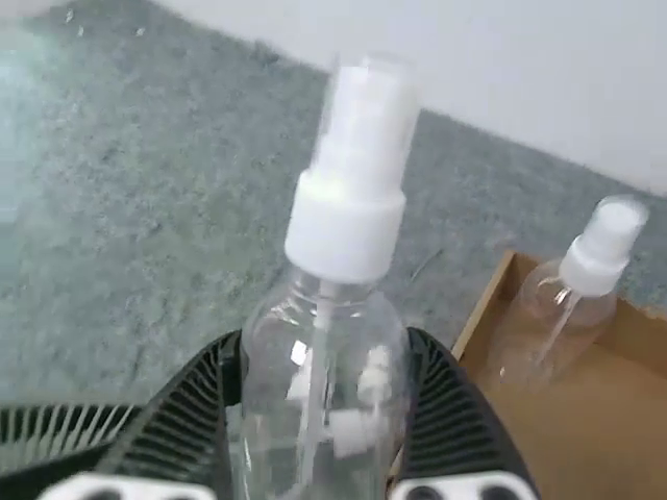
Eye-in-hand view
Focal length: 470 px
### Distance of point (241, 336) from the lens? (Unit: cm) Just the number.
13

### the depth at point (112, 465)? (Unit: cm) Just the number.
8

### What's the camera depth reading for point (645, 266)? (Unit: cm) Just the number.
39

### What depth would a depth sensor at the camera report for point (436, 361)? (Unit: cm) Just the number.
12

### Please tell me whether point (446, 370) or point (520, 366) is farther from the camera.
point (520, 366)

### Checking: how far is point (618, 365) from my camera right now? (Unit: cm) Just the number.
34

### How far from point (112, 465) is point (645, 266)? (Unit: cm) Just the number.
43

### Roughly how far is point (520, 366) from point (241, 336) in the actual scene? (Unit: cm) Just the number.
26

